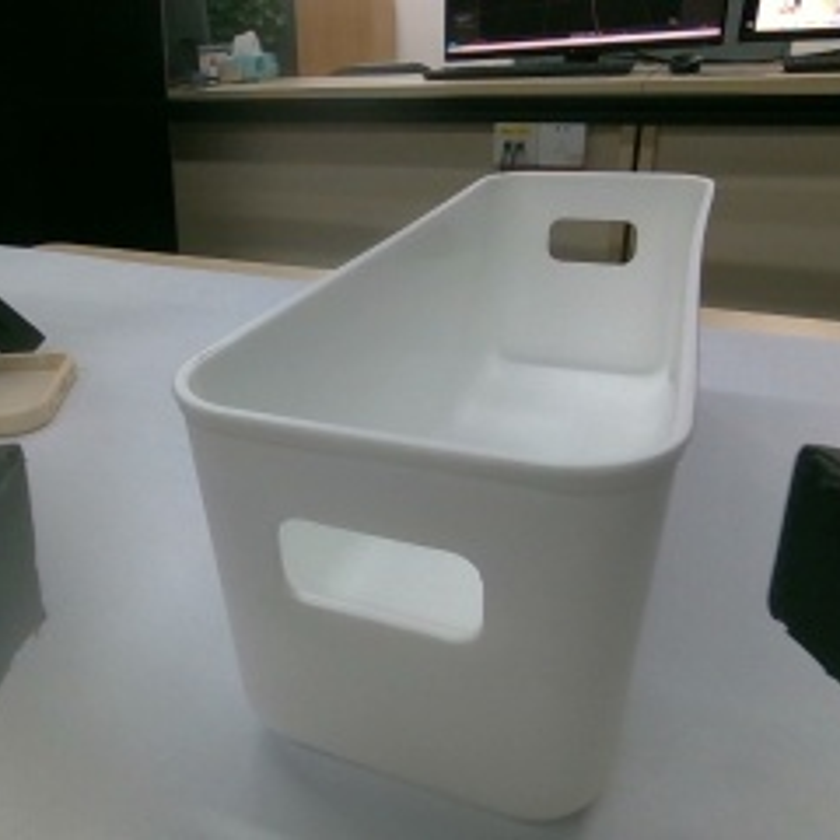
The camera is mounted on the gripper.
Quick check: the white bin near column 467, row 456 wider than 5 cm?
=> yes
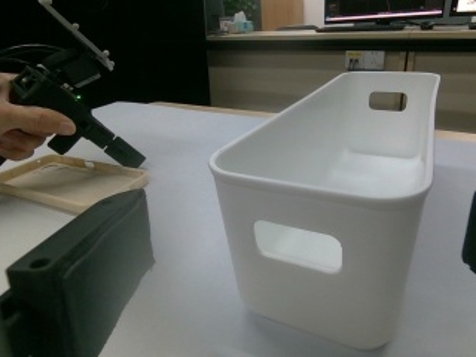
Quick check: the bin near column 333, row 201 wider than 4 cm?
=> yes
